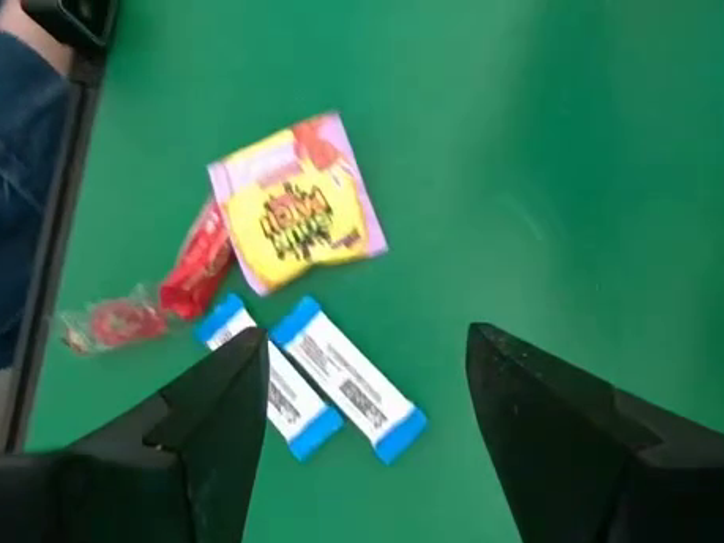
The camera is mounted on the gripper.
Question: Would you say point (546,363) or point (425,63) is farther from the camera?
(A) point (425,63) (B) point (546,363)
Answer: (A) point (425,63)

Question: Measure point (425,63) to point (352,507), straight line.
(A) 39.3 cm (B) 25.4 cm
Answer: (B) 25.4 cm

Question: Can you tell how far point (587,403) is from the camera?
(A) 7.3 cm (B) 14.3 cm (C) 1.9 cm (D) 3.7 cm
Answer: (A) 7.3 cm

Question: I want to know how far point (152,38) is from the camera.
(A) 8.3 cm (B) 31.2 cm (C) 13.0 cm (D) 20.1 cm
Answer: (B) 31.2 cm

